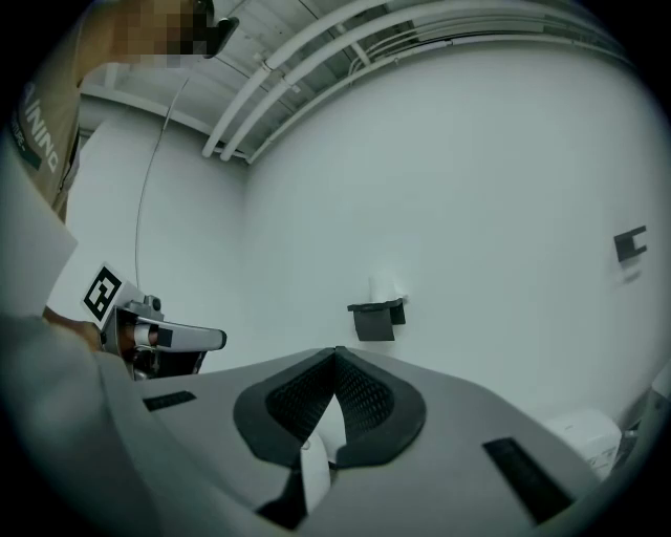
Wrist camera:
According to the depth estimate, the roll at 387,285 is 0.50 m from the camera.
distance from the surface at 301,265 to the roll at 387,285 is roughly 0.47 m
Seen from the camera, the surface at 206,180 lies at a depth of 1.02 m.
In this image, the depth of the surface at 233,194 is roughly 1.23 m.
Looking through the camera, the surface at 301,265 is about 0.81 m away.
